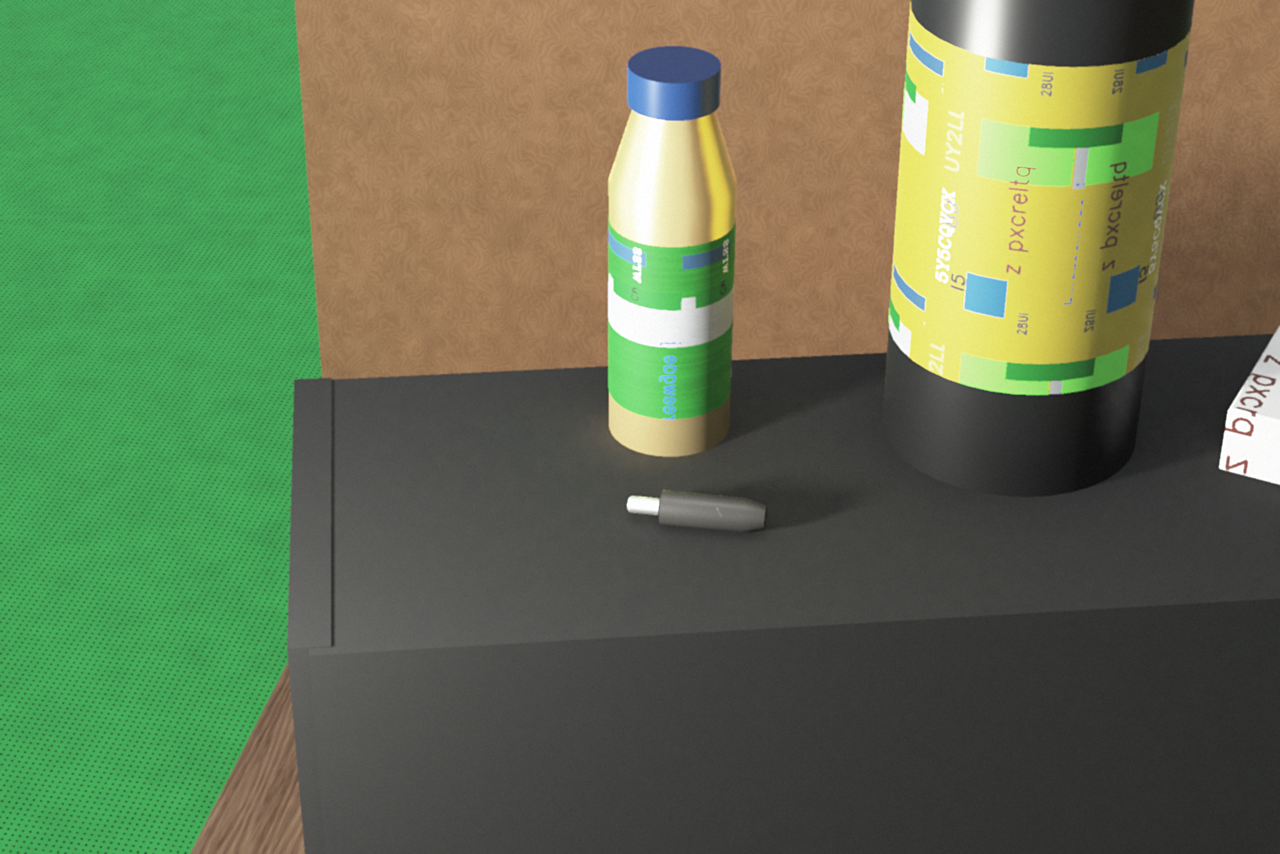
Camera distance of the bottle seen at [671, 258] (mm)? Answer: 798 millimetres
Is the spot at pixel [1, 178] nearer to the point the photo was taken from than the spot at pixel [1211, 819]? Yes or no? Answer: no
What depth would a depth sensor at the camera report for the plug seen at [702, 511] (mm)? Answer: 794 millimetres
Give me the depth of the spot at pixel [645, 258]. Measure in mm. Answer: 800 millimetres
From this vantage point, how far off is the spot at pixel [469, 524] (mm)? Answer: 802 millimetres
